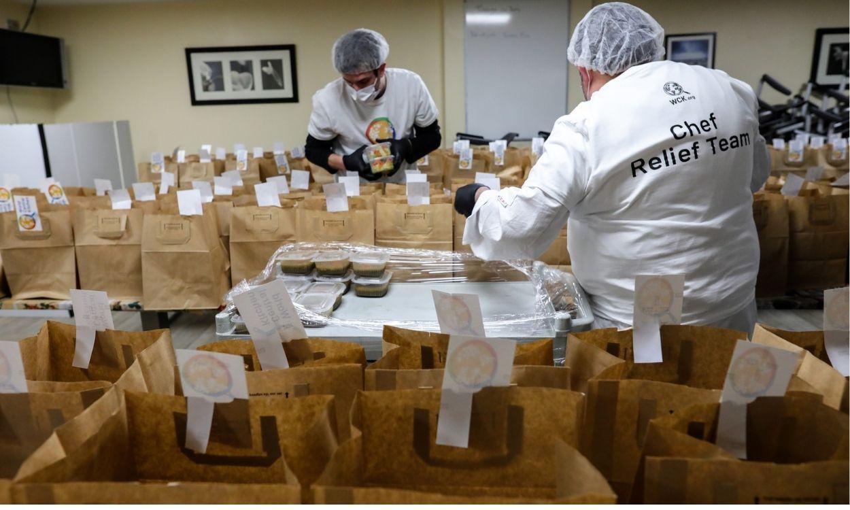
- How far is the man in white t-shirt near <370, 111> from where the picture was taken?
- 283.9 centimetres
- How far is point <468, 436> from where the picture was taken?
- 96.4 centimetres
- How far is the brown paper bag near <472, 472> from where the picture was taken?
- 96.8 centimetres
- How far is the printed receipt tag near <749, 387> from where the picture was taken?
- 93.5 centimetres
- How far is point <814, 423> from where the picture was taken?
- 93.7 centimetres
